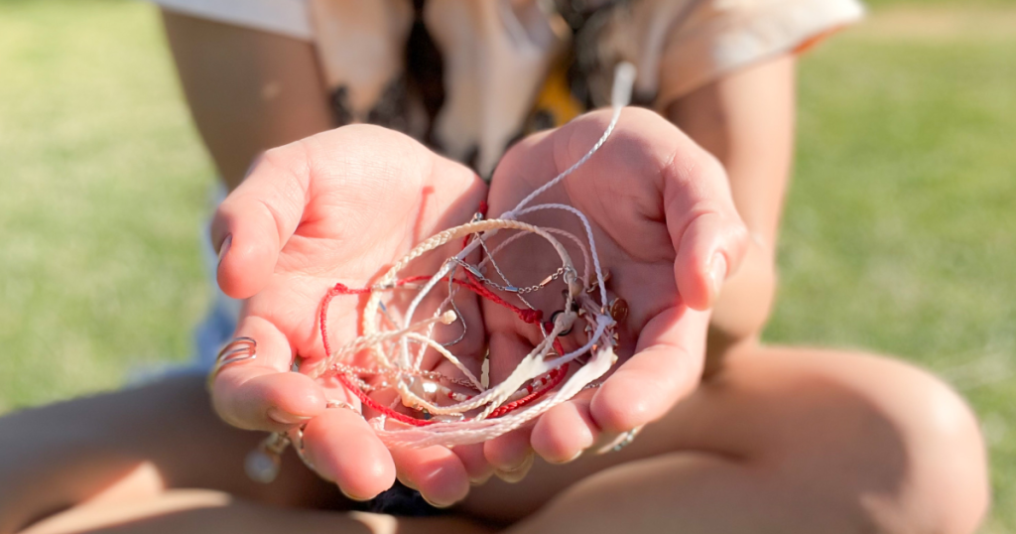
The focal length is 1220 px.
Input: To pick up the red thread at (474, 289), how wide is it across?
Output: 75 millimeters
Input: Distance of the red thread at (474, 289) from the lens?
Output: 402 millimeters
Input: Could you estimate how far the chain at (510, 288) is from the camera?
Output: 404 millimeters
